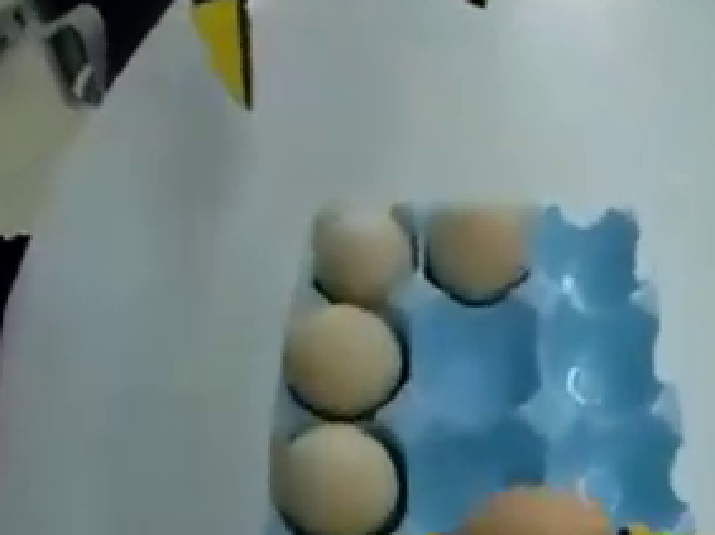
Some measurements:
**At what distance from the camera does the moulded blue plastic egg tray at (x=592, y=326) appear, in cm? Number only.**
19.2

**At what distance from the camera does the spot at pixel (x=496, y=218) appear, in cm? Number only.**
19.8

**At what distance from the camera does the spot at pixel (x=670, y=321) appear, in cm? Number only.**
20.8

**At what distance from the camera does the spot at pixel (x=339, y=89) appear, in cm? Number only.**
33.0

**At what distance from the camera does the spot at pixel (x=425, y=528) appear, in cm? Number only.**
15.4

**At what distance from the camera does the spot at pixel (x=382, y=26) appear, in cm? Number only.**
36.6

